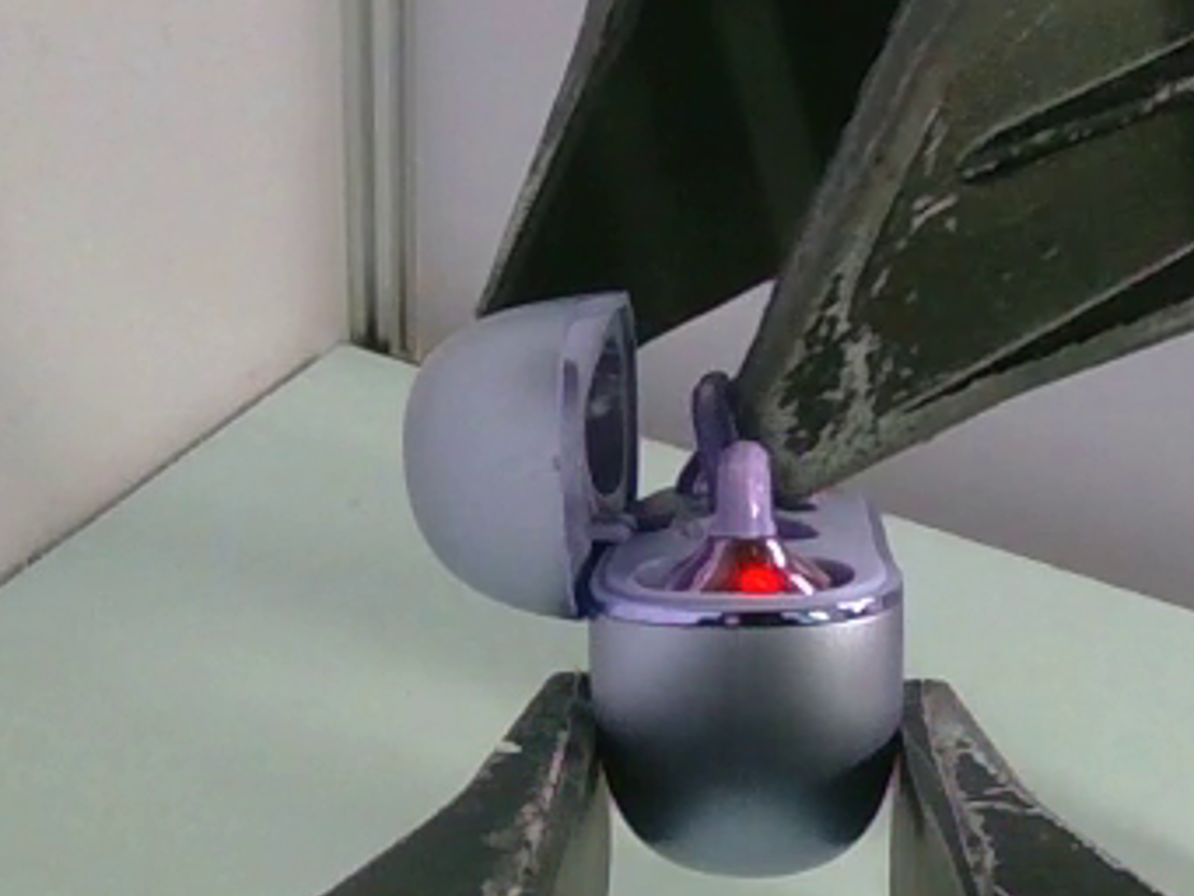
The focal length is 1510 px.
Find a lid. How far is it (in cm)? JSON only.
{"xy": [516, 435], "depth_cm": 12.2}
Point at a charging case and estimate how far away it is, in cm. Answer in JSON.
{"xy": [744, 680], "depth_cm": 12.0}
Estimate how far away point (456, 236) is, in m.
0.926
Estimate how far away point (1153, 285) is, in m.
0.161
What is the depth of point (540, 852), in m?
0.099
